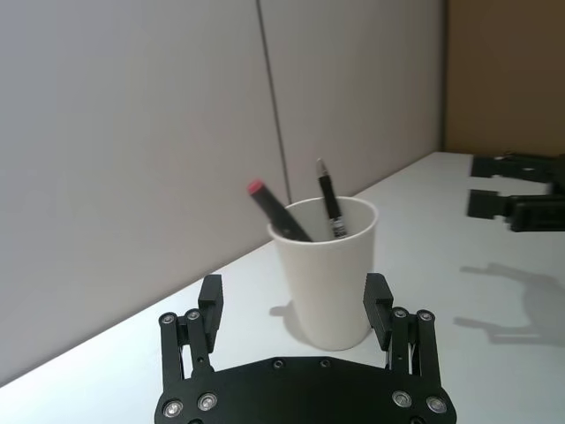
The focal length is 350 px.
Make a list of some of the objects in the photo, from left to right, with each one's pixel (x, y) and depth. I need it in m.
black marker: [281, 219], 0.286 m
white cup: [326, 276], 0.255 m
black pen: [335, 215], 0.306 m

